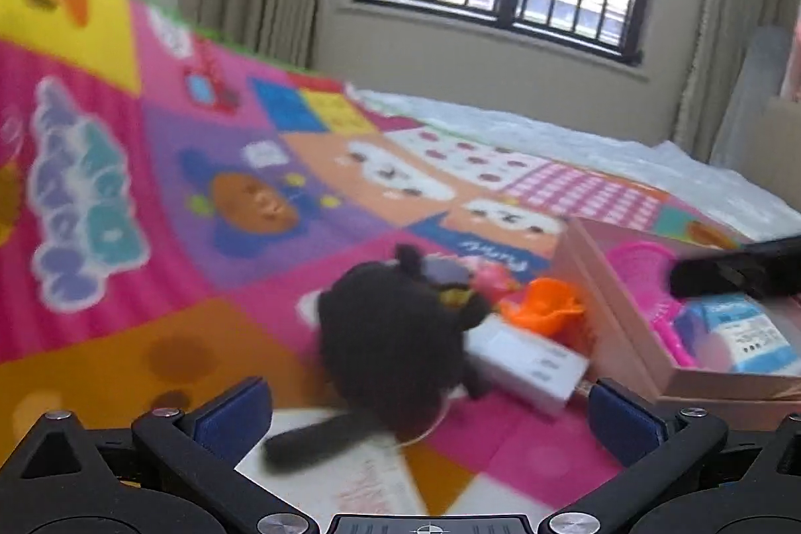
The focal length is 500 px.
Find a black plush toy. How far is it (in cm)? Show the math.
Position in the image: (391, 340)
Opposite edges: (333, 286), (402, 436)
Size in the image = sqrt((402 - 333)**2 + (436 - 286)**2) = 165 px
Physical size ~ 7.7 cm
Depth = focal length * physical size / size in the image = 500 * 7.7 / 165 = 23.3 cm
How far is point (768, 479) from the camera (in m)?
0.062
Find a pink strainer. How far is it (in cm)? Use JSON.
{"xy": [641, 263], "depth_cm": 35.9}
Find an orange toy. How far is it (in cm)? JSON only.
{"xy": [549, 304], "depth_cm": 32.6}
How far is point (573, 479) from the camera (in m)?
0.219
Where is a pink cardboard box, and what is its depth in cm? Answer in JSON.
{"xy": [626, 352], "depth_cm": 24.6}
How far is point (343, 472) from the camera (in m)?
0.192
